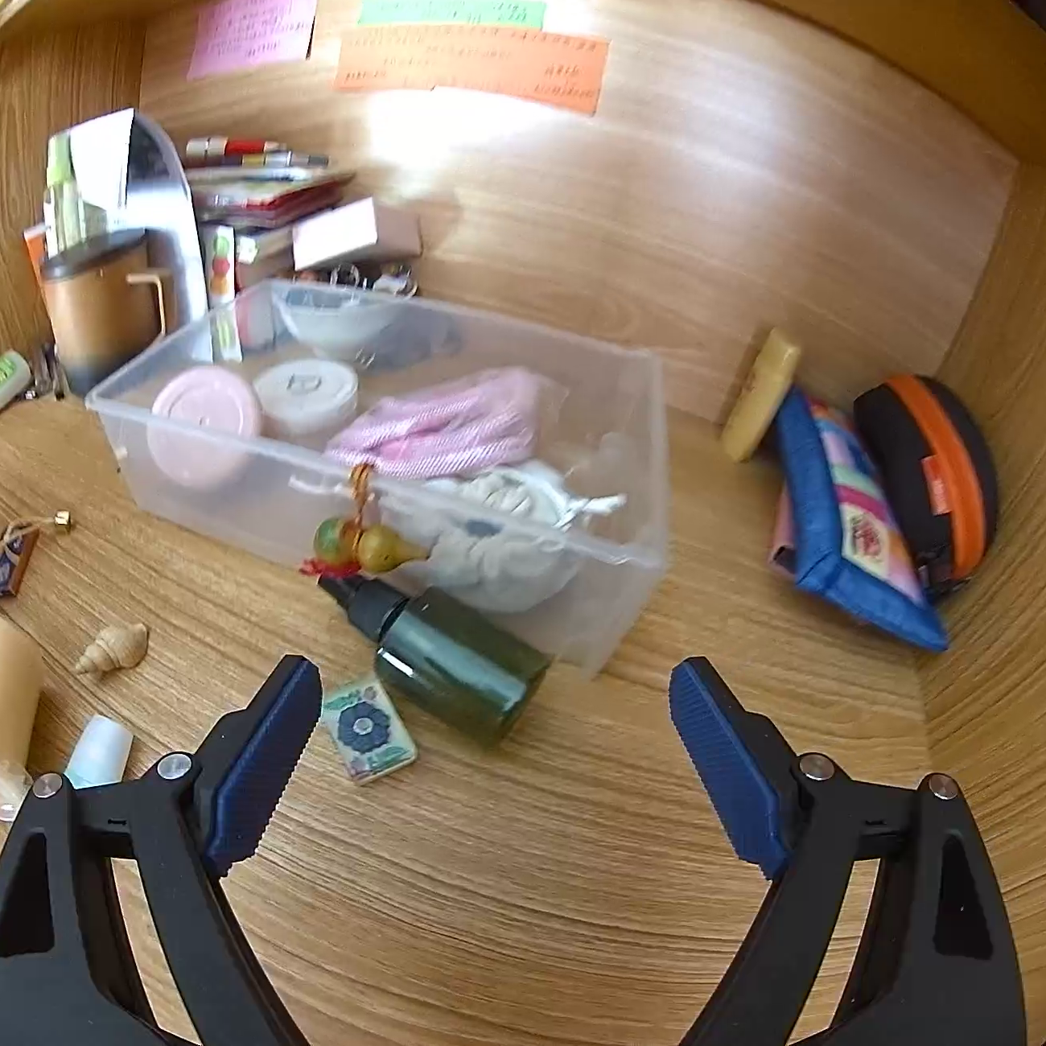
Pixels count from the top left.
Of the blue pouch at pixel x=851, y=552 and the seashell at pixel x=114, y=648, the seashell is less tall.
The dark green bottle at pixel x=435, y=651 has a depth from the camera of 166 millimetres.
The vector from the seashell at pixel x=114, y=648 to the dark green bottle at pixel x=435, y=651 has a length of 138 millimetres.
